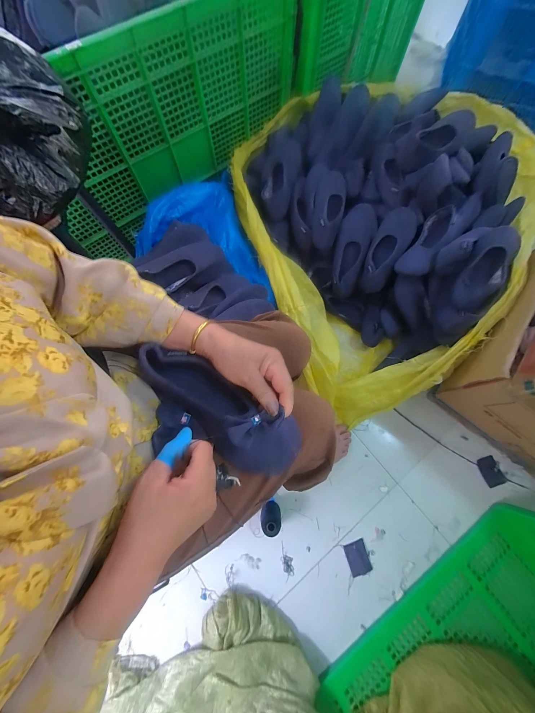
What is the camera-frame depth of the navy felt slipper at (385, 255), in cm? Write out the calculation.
Opposite edges: (410, 208), (361, 290)
True span across the view: about 29.3 cm
Span in pixels = sqrt((410 - 361)^2 + (290 - 208)^2) = 96 px
Focal length: about 250 px
Distance = focal length * true span / span in pixels = 250 * 29.3 / 96 = 76.3 cm
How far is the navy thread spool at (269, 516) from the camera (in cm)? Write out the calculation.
Opposite edges: (271, 499), (271, 537)
True span across the view: about 10.4 cm
Span in pixels = 537 - 499 = 38 px
Distance = focal length * true span / span in pixels = 250 * 10.4 / 38 = 68.4 cm
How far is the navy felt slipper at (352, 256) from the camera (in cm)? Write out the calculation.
Opposite edges: (368, 204), (334, 293)
True span across the view: about 31.5 cm
Span in pixels = sqrt((368 - 334)^2 + (293 - 204)^2) = 95 px
Distance = focal length * true span / span in pixels = 250 * 31.5 / 95 = 82.9 cm
